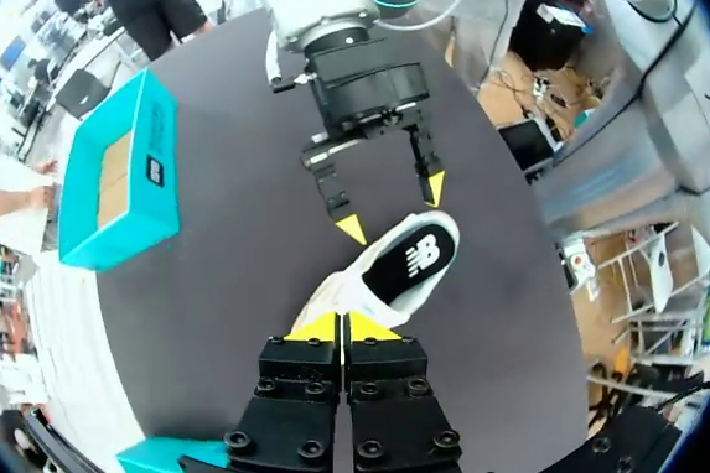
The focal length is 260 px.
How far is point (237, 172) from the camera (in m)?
0.457
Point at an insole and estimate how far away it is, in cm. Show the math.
Pixel: (424, 254)
Edges: (396, 244), (423, 280)
Size in the image = √((423 − 396)² + (280 − 244)²) = 45 px
Actual size ≈ 5.6 cm
Depth = focal length × actual size ÷ size in the image = 260 × 5.6 ÷ 45 = 32.4 cm
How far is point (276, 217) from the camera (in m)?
0.426
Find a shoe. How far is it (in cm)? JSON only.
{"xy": [390, 280], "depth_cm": 33.2}
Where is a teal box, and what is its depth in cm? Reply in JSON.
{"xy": [140, 109], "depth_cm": 37.1}
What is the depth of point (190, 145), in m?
0.488
